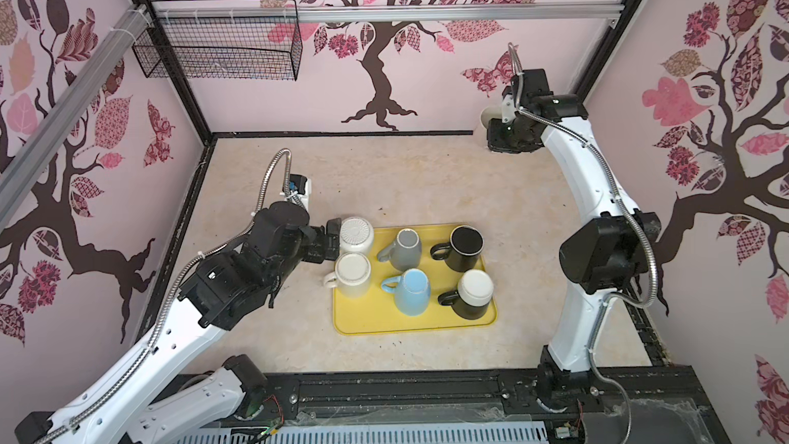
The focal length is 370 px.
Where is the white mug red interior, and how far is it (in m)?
(351, 270), 0.851 m
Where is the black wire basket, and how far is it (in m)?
(205, 34), 0.960 m
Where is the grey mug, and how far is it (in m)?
(404, 254), 0.868 m
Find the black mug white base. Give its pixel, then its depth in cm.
(471, 299), 79.7 cm
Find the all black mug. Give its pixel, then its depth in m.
(462, 252), 0.861 m
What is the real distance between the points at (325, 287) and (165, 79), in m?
0.704
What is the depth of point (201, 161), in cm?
122.8
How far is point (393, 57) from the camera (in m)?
1.080
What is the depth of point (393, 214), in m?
1.034
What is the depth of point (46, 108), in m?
0.649
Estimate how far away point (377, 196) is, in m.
1.091
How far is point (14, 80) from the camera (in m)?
0.585
